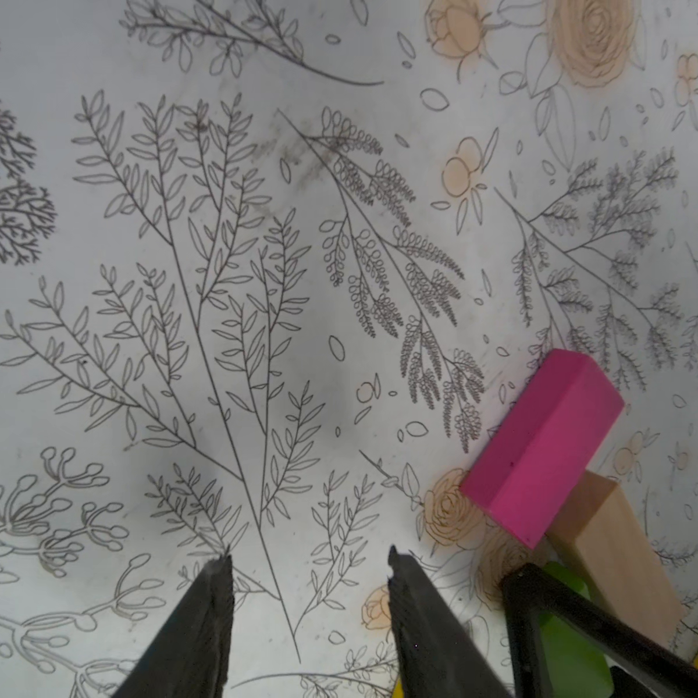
* **the magenta block near x=537, y=447 real width:** 1.3 inches.
* **the magenta block near x=537, y=447 length estimate:** 2.4 inches.
* **the magenta block near x=537, y=447 depth value:** 5.1 inches.
